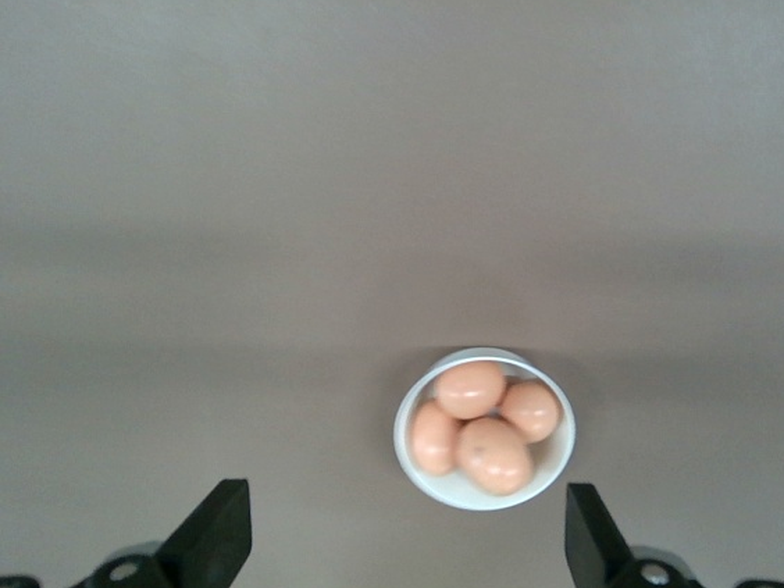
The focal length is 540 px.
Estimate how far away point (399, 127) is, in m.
0.346
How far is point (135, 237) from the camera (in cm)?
36.9
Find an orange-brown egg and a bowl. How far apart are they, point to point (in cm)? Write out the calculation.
Orange-brown egg: pixel (530, 406), depth ≈ 35.5 cm
Bowl: pixel (452, 490), depth ≈ 37.4 cm
Gap in the image plane ≈ 8.0 cm
Depth gap = 37.4 − 35.5 = 1.9 cm
Straight-line distance = √(gap in the image plane² + depth gap²) = √(8.0² + 1.9²) = 8.2 cm
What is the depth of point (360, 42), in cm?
33.1
